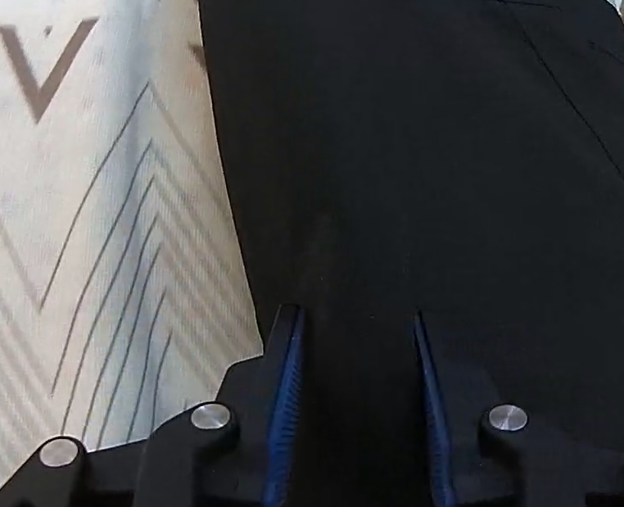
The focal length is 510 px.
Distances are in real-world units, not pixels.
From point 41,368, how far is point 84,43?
116 millimetres

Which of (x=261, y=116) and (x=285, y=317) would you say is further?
(x=261, y=116)

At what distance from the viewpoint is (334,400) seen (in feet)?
0.398

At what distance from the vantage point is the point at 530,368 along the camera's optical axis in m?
0.165

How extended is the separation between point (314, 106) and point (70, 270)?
91mm

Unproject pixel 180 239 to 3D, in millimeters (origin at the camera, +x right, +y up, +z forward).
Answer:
(-44, 4, 164)

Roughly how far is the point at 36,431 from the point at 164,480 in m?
0.081

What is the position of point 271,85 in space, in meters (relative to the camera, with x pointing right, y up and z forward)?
(-0.013, 0.052, 0.151)

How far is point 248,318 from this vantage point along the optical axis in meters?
0.167

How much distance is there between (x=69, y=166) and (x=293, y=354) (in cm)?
10.1

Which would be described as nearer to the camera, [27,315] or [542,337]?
[27,315]

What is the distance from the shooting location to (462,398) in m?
0.090

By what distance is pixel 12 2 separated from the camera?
15.4 centimetres

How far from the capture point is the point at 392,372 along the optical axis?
118 millimetres

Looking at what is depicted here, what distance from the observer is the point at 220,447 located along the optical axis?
77mm

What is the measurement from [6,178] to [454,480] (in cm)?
14.9

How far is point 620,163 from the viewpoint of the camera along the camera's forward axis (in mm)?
239

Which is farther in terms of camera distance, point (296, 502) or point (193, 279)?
point (193, 279)

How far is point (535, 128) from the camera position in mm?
211

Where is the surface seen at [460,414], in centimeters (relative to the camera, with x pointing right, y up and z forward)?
(2.6, -3.0, 8.6)

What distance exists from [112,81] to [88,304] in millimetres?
81
